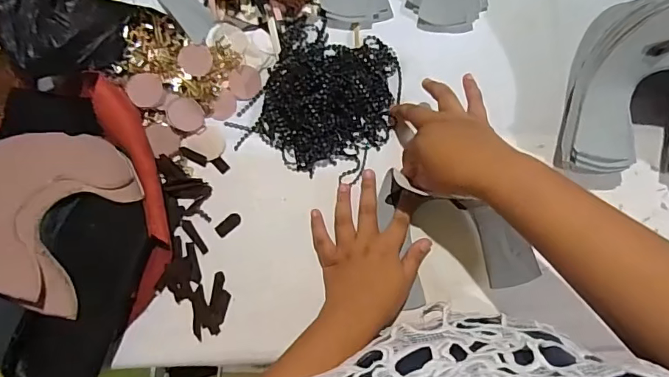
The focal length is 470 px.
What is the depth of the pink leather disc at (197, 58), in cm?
48.7
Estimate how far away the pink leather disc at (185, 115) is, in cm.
48.1
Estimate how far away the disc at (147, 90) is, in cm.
47.4
